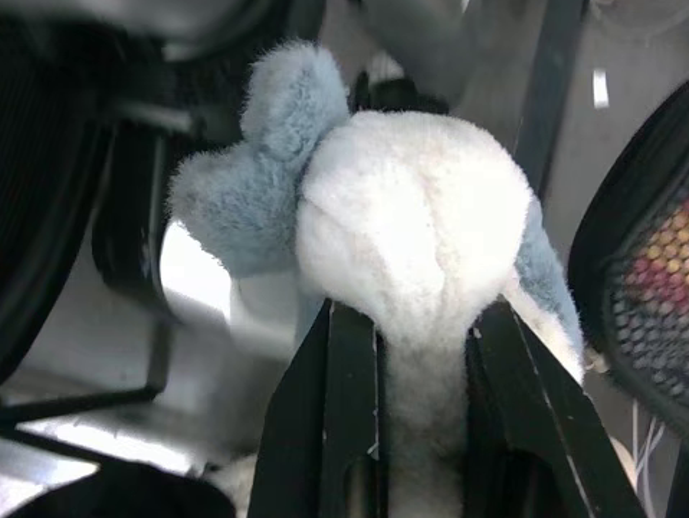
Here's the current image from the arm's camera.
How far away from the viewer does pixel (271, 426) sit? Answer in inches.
2.7 inches.
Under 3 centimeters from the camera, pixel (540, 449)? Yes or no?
No.
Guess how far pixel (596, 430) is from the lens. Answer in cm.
6.8 centimeters.
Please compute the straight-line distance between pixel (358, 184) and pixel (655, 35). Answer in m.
0.990 meters.
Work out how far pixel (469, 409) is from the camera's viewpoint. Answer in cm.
7.6 centimeters.
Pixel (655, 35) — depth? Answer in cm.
87.2 centimeters.
